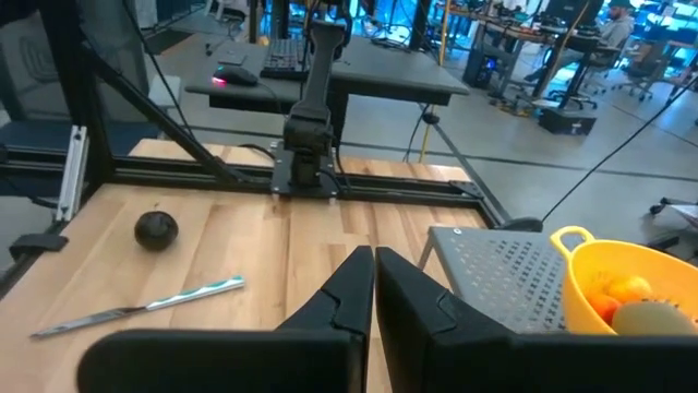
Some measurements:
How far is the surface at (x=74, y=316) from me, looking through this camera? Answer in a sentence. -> The z-distance from the camera to the surface at (x=74, y=316) is 0.41 meters.
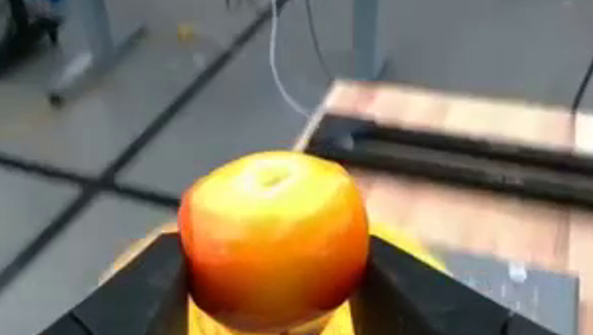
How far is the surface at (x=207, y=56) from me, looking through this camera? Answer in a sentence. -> The z-distance from the camera to the surface at (x=207, y=56) is 2.85 meters.
